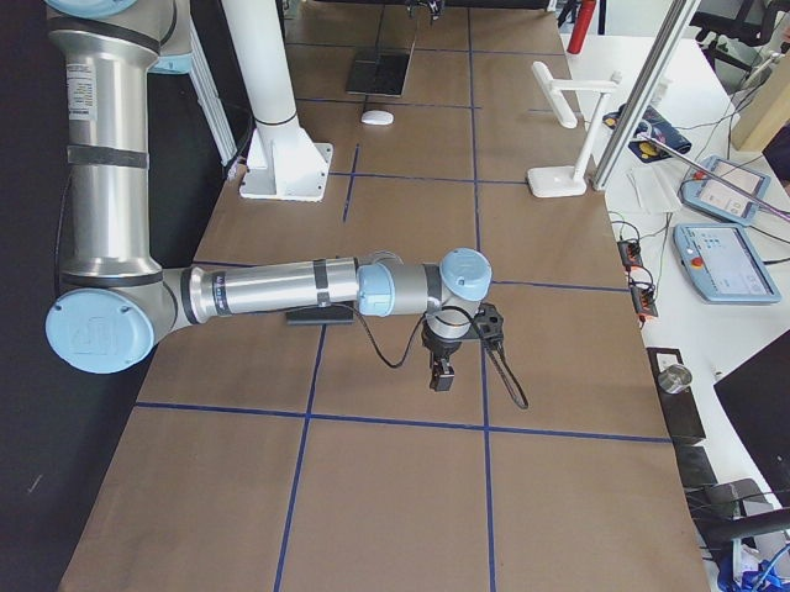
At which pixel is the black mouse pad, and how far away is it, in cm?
(317, 315), 115.1 cm
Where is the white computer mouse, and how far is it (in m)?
(377, 117), 1.630 m
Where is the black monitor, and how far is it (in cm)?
(757, 396), 89.8 cm
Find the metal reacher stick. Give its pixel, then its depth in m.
(742, 188), 1.531 m
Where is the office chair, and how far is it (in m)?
(723, 26), 3.109 m
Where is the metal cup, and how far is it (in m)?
(674, 379), 1.083 m
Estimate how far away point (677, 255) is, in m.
1.422
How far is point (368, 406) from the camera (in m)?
1.033
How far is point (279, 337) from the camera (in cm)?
113.8
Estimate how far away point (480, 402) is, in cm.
104.0
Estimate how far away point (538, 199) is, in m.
1.418
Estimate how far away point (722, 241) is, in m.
1.424
